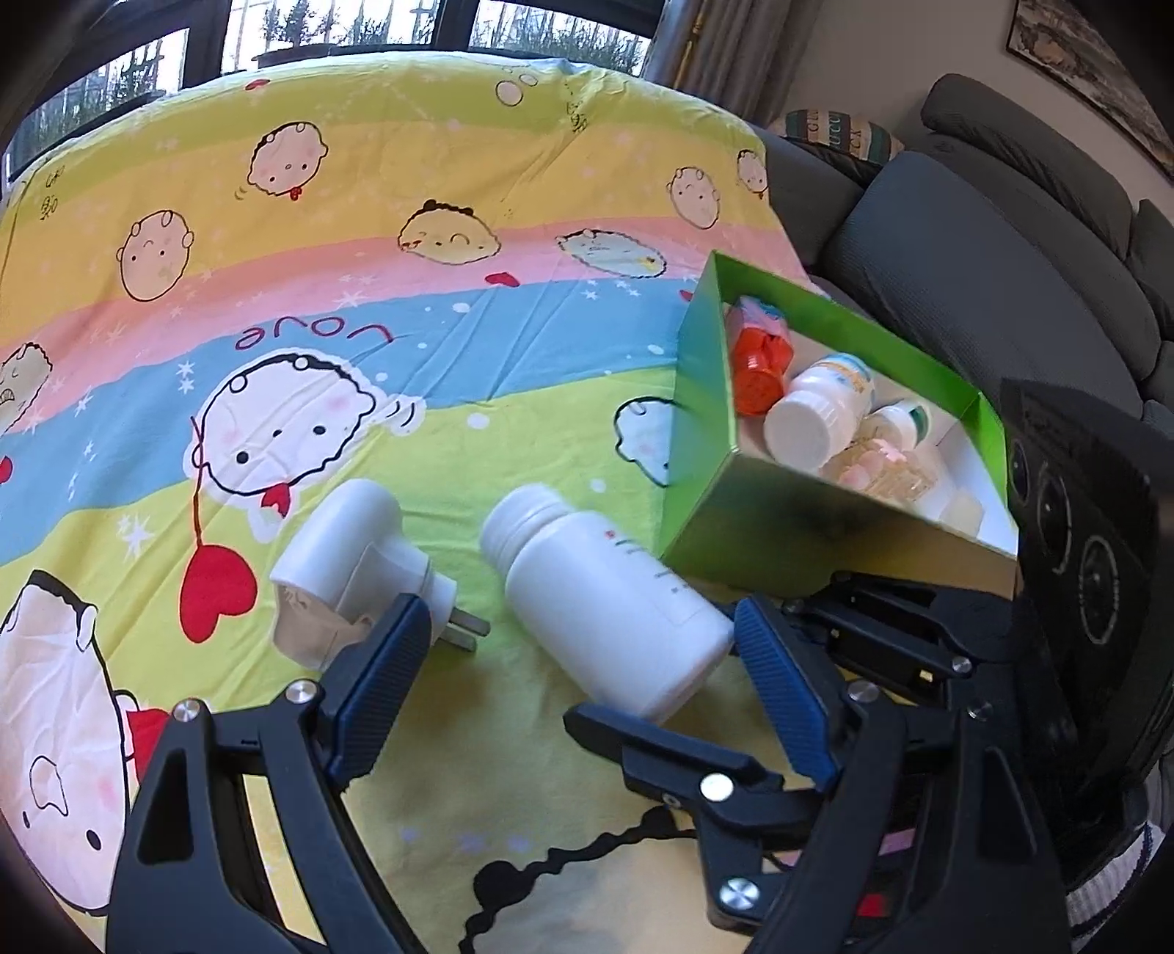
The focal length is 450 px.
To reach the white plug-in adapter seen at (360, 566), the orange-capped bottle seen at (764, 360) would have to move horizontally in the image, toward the left.
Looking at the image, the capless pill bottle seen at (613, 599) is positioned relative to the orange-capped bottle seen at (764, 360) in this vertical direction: down.
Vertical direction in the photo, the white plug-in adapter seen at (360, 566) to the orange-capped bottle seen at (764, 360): up.
